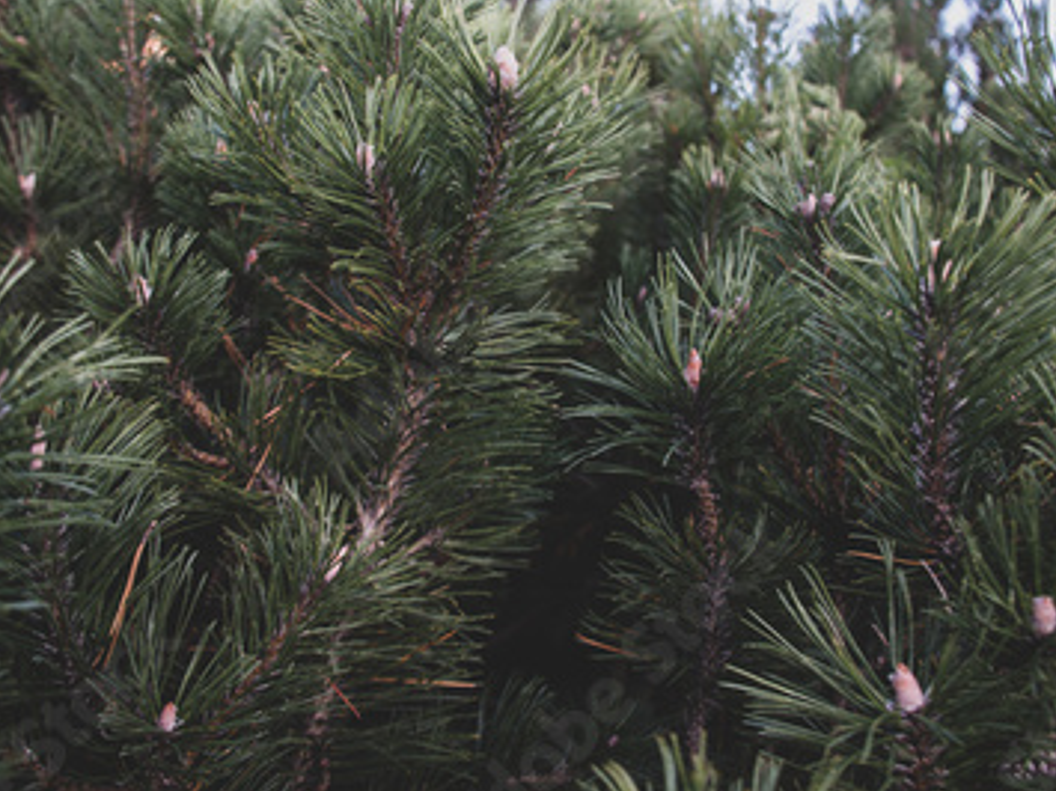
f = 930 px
Question: What is the length of the pine needle at (126, 596) at its widest or tallest, whichever is longer in mm?
Answer: About 50 mm.

